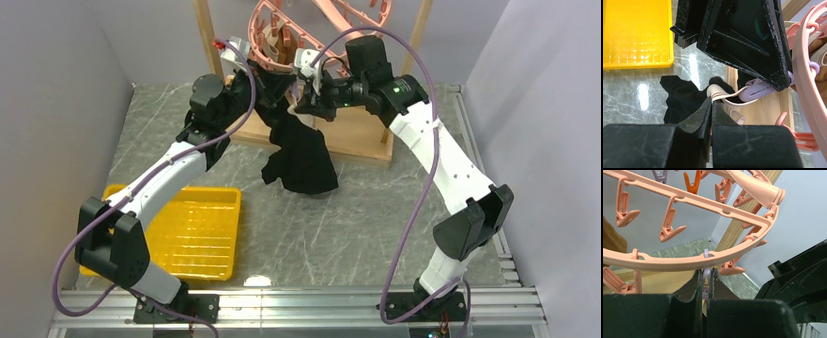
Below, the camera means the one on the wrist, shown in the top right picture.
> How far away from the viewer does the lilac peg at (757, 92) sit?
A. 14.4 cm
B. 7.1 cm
A
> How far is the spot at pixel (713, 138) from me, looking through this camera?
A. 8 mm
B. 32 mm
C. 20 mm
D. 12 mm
B
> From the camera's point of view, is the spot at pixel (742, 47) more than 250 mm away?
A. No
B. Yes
A
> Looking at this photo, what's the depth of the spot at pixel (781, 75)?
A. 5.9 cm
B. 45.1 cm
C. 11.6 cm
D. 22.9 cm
C
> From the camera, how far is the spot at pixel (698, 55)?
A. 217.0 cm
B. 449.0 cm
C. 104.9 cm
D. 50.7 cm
D
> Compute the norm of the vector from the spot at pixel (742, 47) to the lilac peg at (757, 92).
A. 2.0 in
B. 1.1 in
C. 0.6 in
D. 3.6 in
A
